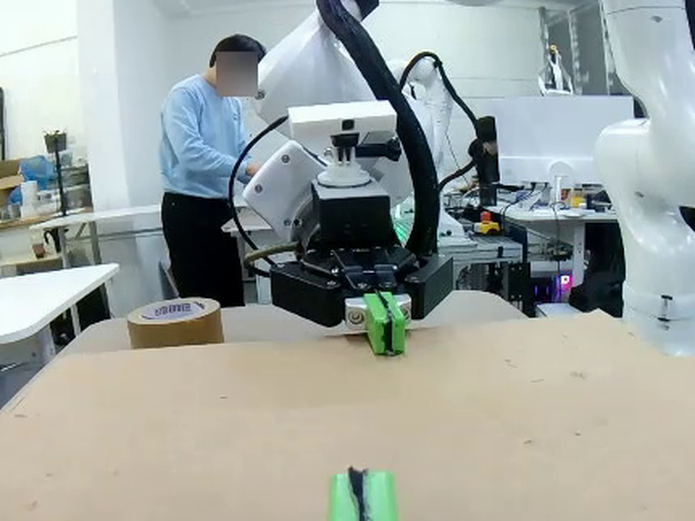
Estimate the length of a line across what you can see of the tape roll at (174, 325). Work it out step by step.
Actual span ≈ 10.4 cm
Opposite edges: (127, 326), (221, 319)
Span in the image = sqrt((221 - 127)^2 + (326 - 319)^2) = 94 px
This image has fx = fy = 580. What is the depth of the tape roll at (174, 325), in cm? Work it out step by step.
Depth = focal length * actual span / span in the image = 580 * 10.4 / 94 = 64.2 cm
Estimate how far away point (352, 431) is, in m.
0.231
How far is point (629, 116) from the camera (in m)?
1.962
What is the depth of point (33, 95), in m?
4.720
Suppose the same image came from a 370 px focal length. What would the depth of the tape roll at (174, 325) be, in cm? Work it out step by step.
Depth = focal length * actual span / span in the image = 370 * 10.4 / 94 = 40.9 cm
